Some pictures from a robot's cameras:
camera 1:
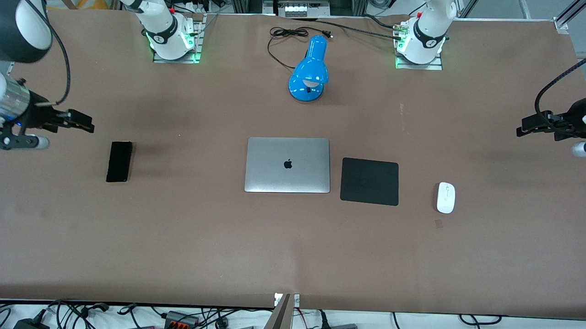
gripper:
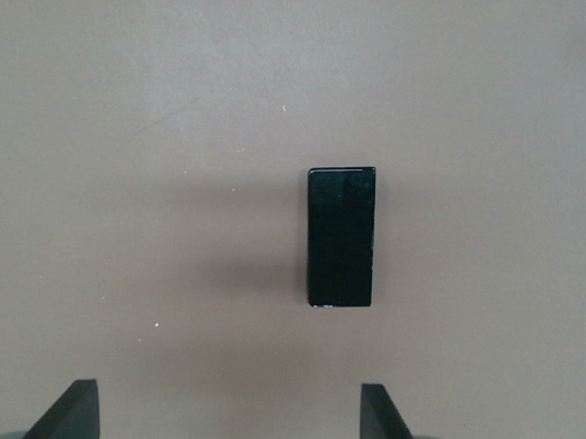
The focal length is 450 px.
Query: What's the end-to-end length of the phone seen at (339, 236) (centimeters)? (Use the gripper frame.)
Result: 15.6
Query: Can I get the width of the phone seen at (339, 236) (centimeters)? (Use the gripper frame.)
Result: 7.1
